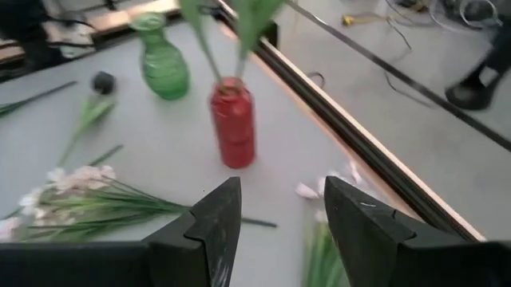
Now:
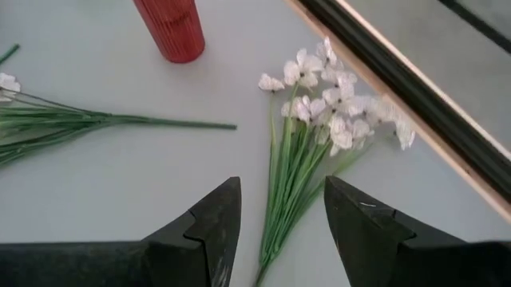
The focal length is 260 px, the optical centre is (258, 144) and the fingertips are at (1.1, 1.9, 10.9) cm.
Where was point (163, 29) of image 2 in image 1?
[228, 146]
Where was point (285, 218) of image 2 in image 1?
out of view
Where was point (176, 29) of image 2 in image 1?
[238, 147]
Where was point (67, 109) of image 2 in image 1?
[148, 197]
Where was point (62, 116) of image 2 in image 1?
[143, 203]
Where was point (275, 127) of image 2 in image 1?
[310, 230]
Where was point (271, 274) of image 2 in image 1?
out of view
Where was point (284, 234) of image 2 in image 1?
out of view
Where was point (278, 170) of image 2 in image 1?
[311, 268]
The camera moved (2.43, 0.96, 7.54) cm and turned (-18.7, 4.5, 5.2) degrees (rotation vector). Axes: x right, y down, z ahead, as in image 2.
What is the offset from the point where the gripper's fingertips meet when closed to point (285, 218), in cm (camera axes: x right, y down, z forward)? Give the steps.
In image 1: out of view, so can't triangulate
Depth ≈ 23.0 cm
Right of the camera = (x - centre x) · depth / focal length = (285 - 258) · 23.0 / 260 = 2.4 cm
Down from the camera = (y - centre y) · depth / focal length = (218 - 144) · 23.0 / 260 = 6.5 cm
From the fingertips = (right, down, depth) - fingertips = (2.4, 6.5, 23.0) - (1.1, 1.9, 10.9) = (1.3, 4.6, 12.1) cm
Between the fingers? no
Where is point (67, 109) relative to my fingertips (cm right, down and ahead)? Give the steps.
In image 1: (148, 197)
Lens distortion: small
Without the rotation = (148, 197) rotated by (18.7, -4.5, -5.2) degrees = (127, 123)
Shift in x = 127 - 67 = 60 px
Pixels from centre = 127 - 258 = -131 px
Depth = (focal length · move right - pixels from centre · move ahead) / shift = (260 · 2.43 - (-131) · 7.54) / 60 = (631.8 - (-987.74)) / 60 = 1619.54 / 60 = 27.0 cm
Right of the camera ≈ -20.2 cm
Down from the camera ≈ -3.7 cm
From the fingertips = (right, down, depth) - fingertips = (-20.2, -3.7, 27.0) - (1.1, 1.9, 10.9) = (-21.3, -5.6, 16.1) cm
Between the fingers? no
